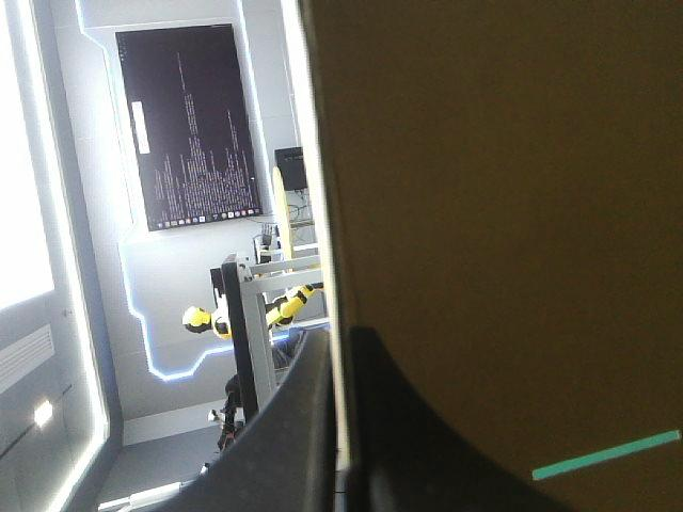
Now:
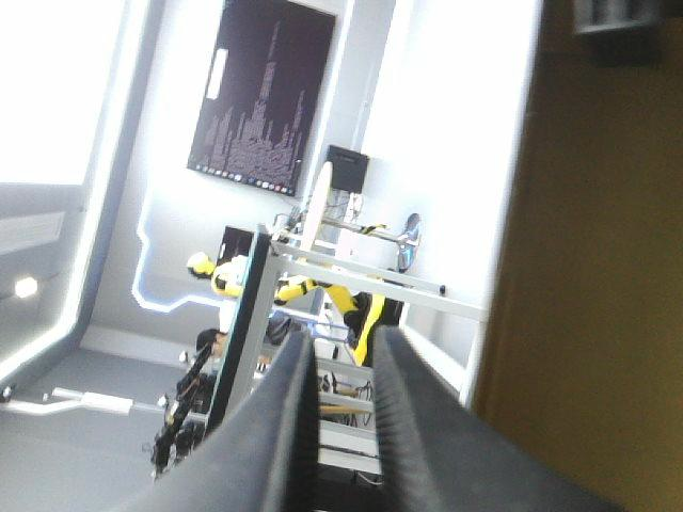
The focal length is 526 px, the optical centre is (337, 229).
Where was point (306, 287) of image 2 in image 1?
[304, 295]
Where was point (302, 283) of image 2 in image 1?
[298, 293]
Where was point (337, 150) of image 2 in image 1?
[285, 153]
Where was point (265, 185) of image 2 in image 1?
[230, 215]
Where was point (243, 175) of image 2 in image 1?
[206, 214]
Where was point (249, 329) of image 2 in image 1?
[252, 361]
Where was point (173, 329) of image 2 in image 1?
[202, 390]
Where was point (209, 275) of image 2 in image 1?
[209, 324]
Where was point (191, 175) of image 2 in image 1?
[157, 236]
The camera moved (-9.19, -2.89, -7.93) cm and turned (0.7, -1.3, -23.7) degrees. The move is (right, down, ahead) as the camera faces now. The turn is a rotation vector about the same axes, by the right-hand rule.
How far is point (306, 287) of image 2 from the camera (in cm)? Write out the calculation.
Same point in image 1: (304, 295)
Lens distortion: small
Corrected for the turn = (304, 295) rotated by (-0.7, 1.3, 23.7) degrees = (291, 285)
Shift in x = 291 − 306 = -15 px
Pixels from centre = 291 − 337 = -46 px
Depth = (focal length × move right − pixels from centre × move ahead) / shift = (526 × (-9.19) − (-46) × (-7.93)) / (-15) = (-4833.94 − 364.78) / (-15) = -5198.72 / (-15) = 346.6 cm
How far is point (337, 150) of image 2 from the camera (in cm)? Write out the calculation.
Same point in image 1: (285, 153)
Lens distortion: small
Corrected for the turn = (285, 153) rotated by (-0.7, 1.3, 23.7) degrees = (330, 147)
Shift in x = 330 − 337 = -7 px, too small to triangulate
Depth ≈ 645.4 cm
